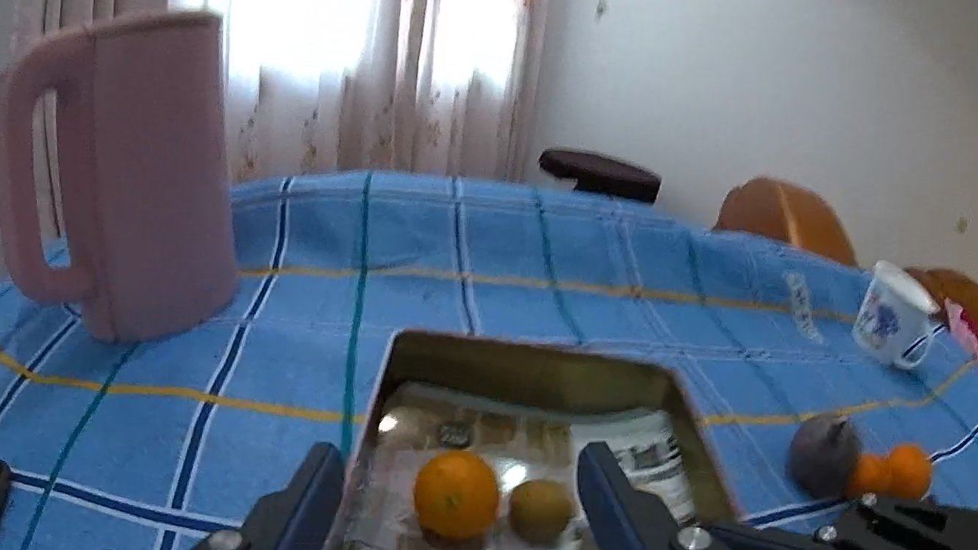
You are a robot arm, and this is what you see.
**Question:** The orange at (457, 495): how wide?
a. 1.3 cm
b. 3.2 cm
c. 5.1 cm
d. 2.0 cm
**Answer:** b. 3.2 cm

**Question:** The orange at (457, 495) from the pale pink plastic jug at (140, 101), distance?
a. 27.0 cm
b. 18.3 cm
c. 39.8 cm
**Answer:** a. 27.0 cm

**Question:** In terms of distance to the camera, which is greater: the pale pink plastic jug at (140, 101) or the orange at (457, 495)?
a. the pale pink plastic jug
b. the orange
**Answer:** a. the pale pink plastic jug

